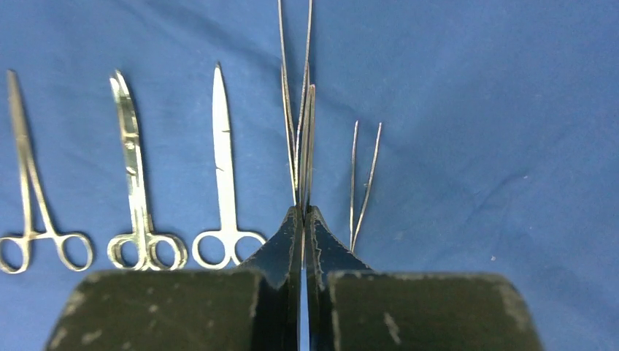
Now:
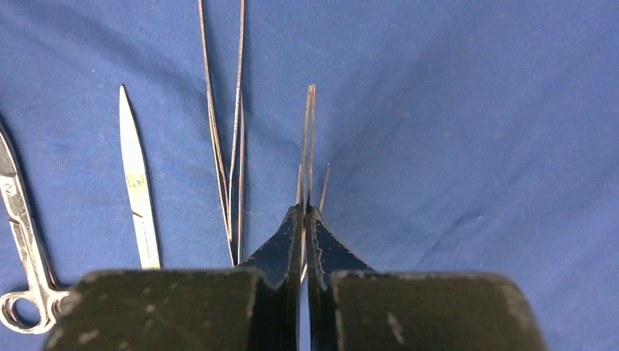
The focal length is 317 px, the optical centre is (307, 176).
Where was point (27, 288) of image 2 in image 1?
[132, 232]
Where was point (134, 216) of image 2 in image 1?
[218, 171]
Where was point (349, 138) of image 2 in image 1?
[398, 102]
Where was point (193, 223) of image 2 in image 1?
[264, 178]
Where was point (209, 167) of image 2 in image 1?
[280, 129]
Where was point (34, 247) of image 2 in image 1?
[141, 196]
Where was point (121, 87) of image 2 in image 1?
[217, 64]
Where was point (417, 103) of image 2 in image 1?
[458, 70]
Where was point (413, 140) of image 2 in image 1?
[456, 103]
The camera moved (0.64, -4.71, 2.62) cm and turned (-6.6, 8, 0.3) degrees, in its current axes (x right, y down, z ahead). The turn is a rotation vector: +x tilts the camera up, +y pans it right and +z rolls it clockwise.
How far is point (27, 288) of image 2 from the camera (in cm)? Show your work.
Match in image 1: (132, 232)
Lens distortion: small
With the camera's turn undone = (132, 232) rotated by (6.6, -8, -0.3) degrees = (72, 199)
Shift in y = 199 − 288 = -89 px
Pixels from centre = 199 − 176 = 23 px
Depth = (focal length × move down − pixels from centre × move ahead) / shift = (317 × (-4.71) − 23 × 2.62) / (-89) = (-1493.07 − 60.26) / (-89) = -1553.33 / (-89) = 17.5 cm
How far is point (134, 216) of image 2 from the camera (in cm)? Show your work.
Match in image 1: (218, 171)
Lens distortion: small
With the camera's turn undone = (218, 171) rotated by (6.6, -8, -0.3) degrees = (167, 134)
Shift in y = 134 − 216 = -82 px
Pixels from centre = 134 − 176 = -42 px
Depth = (focal length × move down − pixels from centre × move ahead) / shift = (317 × (-4.71) − (-42) × 2.62) / (-82) = (-1493.07 − (-110.04)) / (-82) = -1383.03 / (-82) = 16.9 cm
